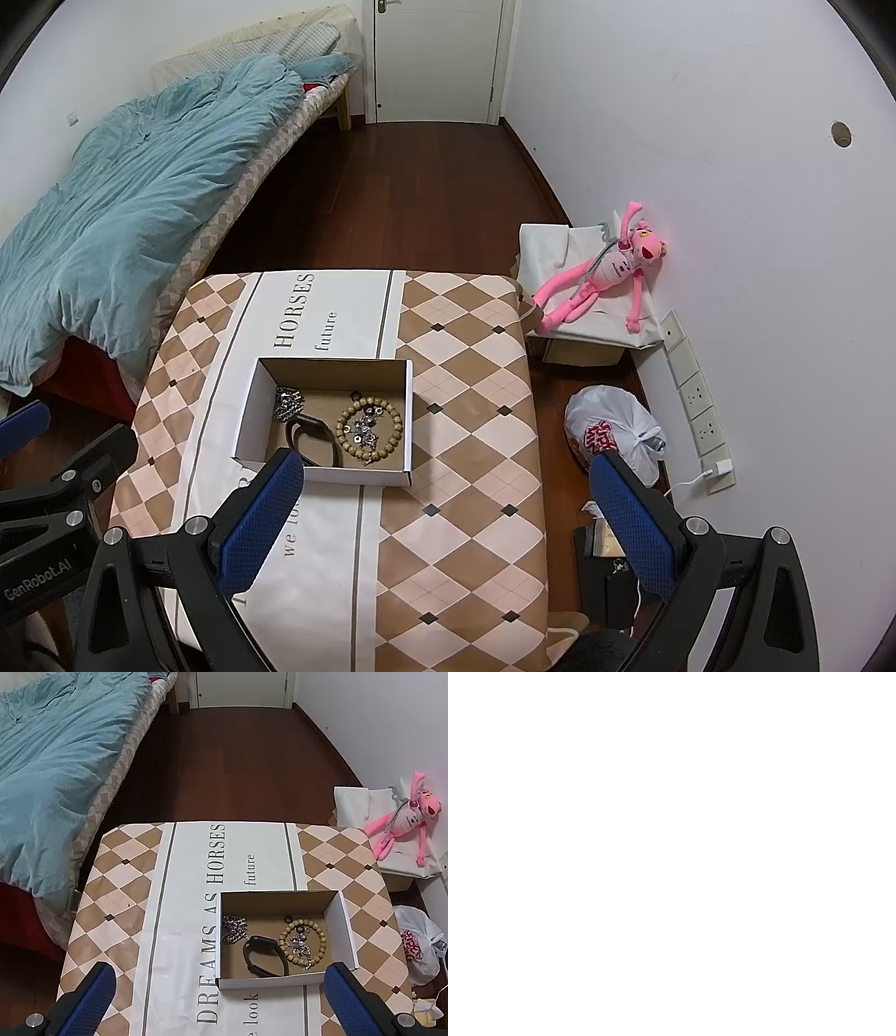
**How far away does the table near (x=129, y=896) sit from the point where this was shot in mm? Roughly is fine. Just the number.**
433

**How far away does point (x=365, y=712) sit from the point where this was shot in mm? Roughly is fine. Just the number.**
1113

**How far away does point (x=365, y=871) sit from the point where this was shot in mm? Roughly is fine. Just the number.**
466

